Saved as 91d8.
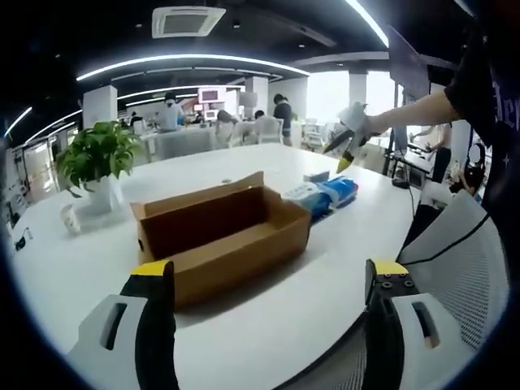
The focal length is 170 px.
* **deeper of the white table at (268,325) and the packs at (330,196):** packs
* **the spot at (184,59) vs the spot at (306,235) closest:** spot at (306,235)
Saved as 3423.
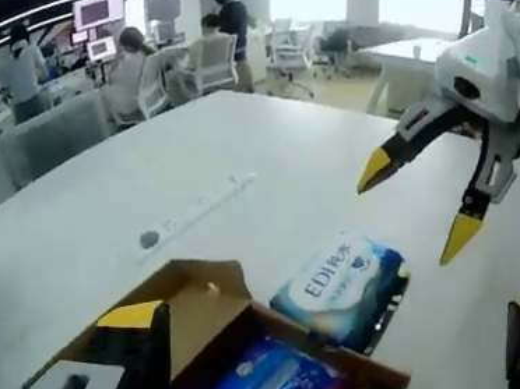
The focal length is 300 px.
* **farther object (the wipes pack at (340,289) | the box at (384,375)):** wipes pack
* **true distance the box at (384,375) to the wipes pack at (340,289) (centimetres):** 10.6
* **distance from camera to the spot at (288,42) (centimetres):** 418.5
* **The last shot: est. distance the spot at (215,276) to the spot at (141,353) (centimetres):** 23.6
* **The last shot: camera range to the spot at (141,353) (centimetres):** 7.4
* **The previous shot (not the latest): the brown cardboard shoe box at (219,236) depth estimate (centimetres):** 36.4
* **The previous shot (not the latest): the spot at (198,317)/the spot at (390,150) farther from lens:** spot at (390,150)
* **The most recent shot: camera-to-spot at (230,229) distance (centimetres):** 48.0
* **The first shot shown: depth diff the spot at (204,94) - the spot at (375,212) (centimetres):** 248.8
